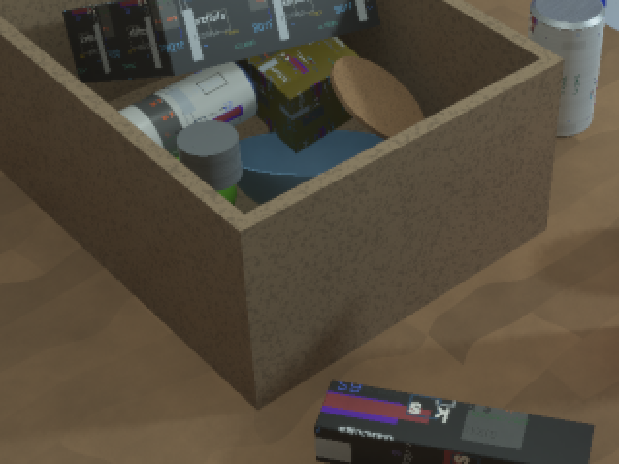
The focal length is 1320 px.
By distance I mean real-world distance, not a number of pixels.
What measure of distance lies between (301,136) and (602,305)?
288 millimetres

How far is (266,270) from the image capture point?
882 millimetres

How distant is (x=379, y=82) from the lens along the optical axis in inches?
42.65

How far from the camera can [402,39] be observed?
3.663ft

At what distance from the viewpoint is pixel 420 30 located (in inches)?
42.93

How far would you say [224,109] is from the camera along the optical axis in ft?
3.515

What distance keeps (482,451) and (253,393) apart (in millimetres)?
175

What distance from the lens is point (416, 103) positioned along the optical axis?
3.598 ft

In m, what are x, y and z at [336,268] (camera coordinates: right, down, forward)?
(0.019, 0.026, 0.931)

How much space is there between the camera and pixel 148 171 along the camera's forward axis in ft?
3.017

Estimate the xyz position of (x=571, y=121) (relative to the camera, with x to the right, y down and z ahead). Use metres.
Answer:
(0.234, -0.099, 1.170)

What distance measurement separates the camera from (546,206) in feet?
3.520

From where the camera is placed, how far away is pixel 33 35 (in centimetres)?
115.6

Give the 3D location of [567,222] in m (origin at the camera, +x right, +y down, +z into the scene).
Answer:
(0.217, -0.008, 1.098)
